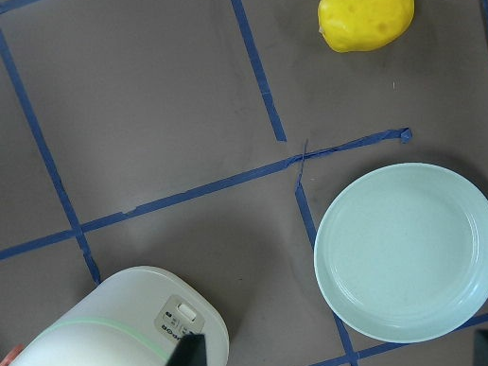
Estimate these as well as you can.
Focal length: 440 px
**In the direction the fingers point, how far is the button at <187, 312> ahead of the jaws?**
237 mm

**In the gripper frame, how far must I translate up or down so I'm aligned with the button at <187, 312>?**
Down 89 mm

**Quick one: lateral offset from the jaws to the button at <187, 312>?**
Left 121 mm

